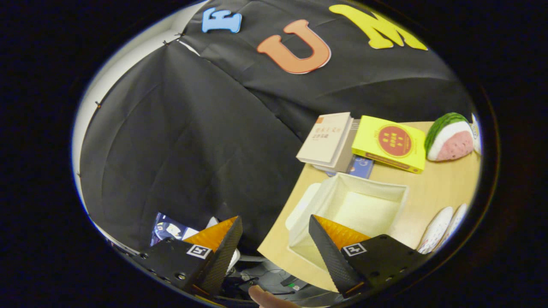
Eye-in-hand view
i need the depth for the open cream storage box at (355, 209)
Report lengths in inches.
About 13.3 in.
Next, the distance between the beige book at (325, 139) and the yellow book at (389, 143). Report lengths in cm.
About 24.4 cm.
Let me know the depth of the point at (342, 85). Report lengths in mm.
About 491 mm.
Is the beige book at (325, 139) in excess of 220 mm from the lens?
Yep.
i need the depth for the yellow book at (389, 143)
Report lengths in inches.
About 13.2 in.
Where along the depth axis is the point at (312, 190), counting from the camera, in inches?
About 19.4 in.
